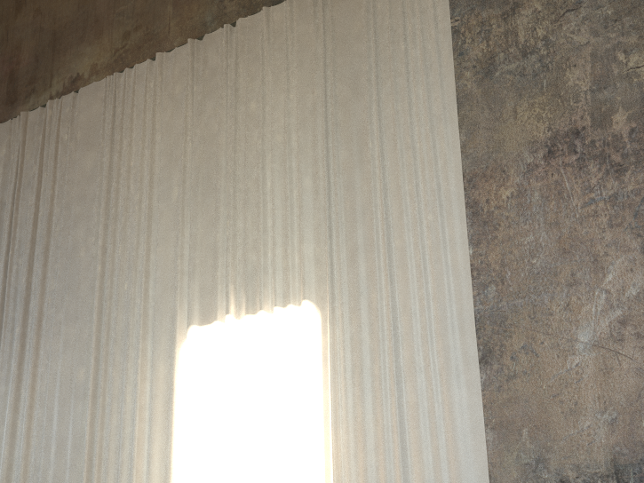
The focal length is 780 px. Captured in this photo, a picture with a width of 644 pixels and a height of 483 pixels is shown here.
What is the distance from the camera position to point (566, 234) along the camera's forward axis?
782cm

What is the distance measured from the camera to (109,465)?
366 inches

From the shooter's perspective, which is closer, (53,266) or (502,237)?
(502,237)

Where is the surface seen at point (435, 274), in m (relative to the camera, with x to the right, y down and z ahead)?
(1.18, 0.35, 8.17)

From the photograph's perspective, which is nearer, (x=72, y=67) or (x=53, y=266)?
(x=53, y=266)

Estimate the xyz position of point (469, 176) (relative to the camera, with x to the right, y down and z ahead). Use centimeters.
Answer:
(159, -69, 863)

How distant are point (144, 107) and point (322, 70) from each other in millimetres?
2869

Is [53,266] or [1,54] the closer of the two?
[53,266]

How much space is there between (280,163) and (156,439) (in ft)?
12.0

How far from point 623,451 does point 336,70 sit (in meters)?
5.62

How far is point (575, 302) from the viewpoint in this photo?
7499mm

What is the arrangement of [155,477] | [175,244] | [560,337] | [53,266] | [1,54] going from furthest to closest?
[1,54] > [53,266] > [175,244] > [155,477] > [560,337]

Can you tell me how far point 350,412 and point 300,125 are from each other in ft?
12.0

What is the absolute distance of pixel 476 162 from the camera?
8.65m

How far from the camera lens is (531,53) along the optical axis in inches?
348

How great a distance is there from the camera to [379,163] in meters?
9.02

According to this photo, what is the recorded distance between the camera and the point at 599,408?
275 inches

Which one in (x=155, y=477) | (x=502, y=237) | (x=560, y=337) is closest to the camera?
(x=560, y=337)

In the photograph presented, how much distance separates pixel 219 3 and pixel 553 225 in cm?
616

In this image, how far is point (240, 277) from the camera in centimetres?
949

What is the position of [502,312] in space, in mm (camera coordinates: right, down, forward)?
(1811, 703, 7817)

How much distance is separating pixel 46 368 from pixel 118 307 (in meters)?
1.41

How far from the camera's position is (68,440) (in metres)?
9.81
